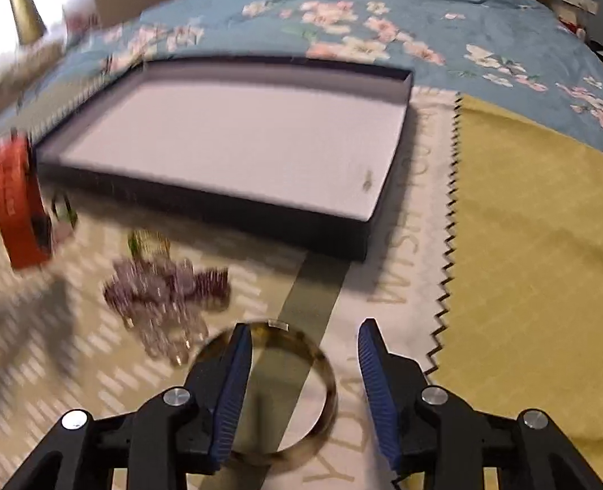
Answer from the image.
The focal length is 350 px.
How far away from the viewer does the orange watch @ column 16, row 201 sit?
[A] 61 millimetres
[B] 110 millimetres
[B] 110 millimetres
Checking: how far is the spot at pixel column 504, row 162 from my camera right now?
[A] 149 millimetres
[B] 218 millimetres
[B] 218 millimetres
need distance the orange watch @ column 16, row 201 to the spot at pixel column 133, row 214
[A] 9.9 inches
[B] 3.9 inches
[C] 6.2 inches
[B] 3.9 inches
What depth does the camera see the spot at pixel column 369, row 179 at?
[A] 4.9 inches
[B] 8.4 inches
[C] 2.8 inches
[B] 8.4 inches
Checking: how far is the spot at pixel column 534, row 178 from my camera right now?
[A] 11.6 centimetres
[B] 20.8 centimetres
[B] 20.8 centimetres
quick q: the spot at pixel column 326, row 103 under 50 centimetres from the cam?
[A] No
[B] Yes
[B] Yes
